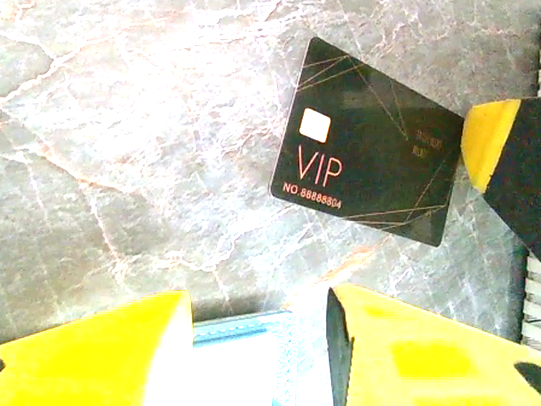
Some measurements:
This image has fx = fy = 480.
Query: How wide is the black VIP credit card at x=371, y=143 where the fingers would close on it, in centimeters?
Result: approximately 5.3 cm
